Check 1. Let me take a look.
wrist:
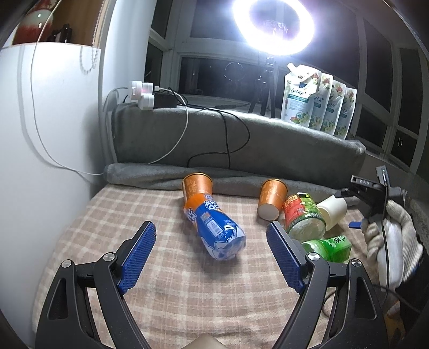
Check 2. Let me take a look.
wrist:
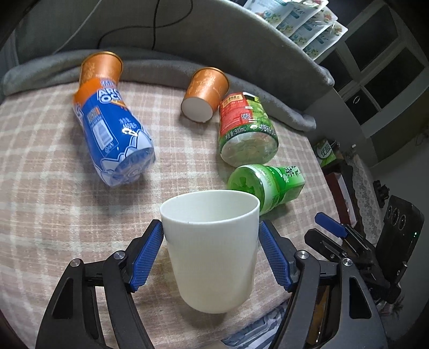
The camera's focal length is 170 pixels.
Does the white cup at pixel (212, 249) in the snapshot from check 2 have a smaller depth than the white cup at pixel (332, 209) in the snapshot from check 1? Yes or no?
Yes.

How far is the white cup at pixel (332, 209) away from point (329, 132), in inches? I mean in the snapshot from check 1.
13.8 inches.

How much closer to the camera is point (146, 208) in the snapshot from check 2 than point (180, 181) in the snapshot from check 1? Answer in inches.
9.6 inches.

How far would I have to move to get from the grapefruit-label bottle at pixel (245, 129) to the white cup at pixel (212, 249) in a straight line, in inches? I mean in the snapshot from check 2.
5.9 inches.

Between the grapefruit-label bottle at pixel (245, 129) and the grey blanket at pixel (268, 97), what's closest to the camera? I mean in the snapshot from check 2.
The grapefruit-label bottle.

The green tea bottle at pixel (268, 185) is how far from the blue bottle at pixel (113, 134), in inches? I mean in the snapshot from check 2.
6.5 inches.

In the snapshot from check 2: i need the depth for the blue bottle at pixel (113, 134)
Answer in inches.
4.7 inches.

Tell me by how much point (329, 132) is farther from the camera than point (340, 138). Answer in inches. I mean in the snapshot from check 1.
3.1 inches.

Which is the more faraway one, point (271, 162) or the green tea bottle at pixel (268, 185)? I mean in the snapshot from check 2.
Point (271, 162).

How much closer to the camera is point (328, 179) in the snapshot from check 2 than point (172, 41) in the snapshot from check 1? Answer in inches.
5.5 inches.

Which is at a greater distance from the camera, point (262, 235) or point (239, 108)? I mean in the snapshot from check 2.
Point (239, 108).

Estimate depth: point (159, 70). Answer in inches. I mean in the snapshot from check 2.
9.2 inches.

